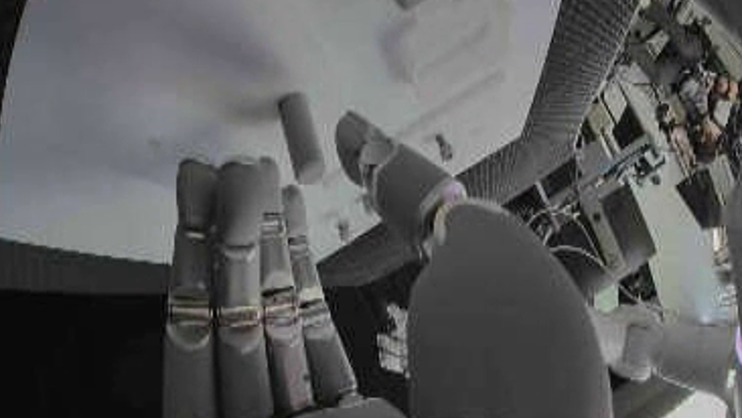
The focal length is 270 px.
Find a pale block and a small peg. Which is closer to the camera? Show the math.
Pale block: pixel (453, 33), depth ≈ 14.8 cm
Small peg: pixel (301, 132), depth ≈ 12.4 cm
Comparison: 12.4 < 14.8
Answer: small peg
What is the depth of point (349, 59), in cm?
14.0
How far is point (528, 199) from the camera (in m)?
1.232
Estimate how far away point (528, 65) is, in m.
0.215
